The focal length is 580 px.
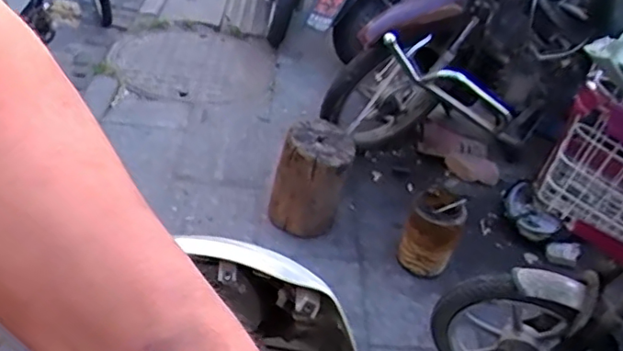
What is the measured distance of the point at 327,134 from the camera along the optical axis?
168.5 cm

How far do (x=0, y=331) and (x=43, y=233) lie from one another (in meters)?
0.55

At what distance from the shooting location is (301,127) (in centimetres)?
168.6

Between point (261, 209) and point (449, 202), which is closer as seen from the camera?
point (449, 202)

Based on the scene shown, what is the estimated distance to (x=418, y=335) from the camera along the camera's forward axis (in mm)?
1541

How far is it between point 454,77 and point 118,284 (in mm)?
1631

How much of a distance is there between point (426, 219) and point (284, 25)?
1463mm

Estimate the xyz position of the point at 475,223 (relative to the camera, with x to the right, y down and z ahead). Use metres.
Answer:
(0.574, 0.169, 2.037)

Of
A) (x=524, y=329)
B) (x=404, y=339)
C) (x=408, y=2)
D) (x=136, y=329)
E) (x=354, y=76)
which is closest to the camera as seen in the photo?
(x=136, y=329)

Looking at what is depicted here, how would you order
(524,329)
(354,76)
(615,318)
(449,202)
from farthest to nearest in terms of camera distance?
(354,76) → (449,202) → (524,329) → (615,318)

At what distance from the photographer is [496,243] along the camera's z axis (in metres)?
1.99

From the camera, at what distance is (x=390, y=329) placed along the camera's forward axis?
155.5 centimetres

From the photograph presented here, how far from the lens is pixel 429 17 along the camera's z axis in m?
2.03

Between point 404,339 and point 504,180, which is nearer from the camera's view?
point 404,339

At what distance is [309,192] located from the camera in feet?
5.43

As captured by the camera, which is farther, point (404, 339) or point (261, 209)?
point (261, 209)

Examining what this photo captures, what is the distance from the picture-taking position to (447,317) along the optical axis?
139.8cm

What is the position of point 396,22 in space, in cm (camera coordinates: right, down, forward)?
(31.8, -57.3, 218.0)

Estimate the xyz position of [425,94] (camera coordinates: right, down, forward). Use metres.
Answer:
(0.370, -0.263, 1.882)

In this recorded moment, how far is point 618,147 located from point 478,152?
1.45m

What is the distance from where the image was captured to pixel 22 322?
0.25m

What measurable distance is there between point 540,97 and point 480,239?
1.833 ft

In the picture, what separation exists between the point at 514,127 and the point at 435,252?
0.97 meters
